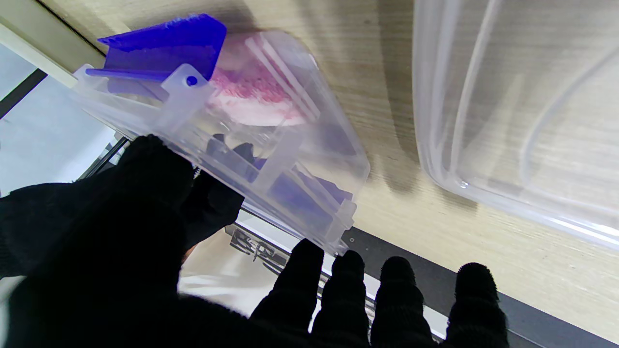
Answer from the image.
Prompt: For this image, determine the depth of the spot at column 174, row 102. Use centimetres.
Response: ~8.5cm

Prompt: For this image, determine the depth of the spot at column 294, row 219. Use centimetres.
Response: ~11.1cm

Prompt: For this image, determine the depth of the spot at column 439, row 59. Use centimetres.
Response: ~8.1cm

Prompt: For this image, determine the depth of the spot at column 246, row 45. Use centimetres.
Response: ~11.5cm

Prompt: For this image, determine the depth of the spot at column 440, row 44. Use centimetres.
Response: ~7.7cm

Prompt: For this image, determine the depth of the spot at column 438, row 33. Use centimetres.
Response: ~7.4cm

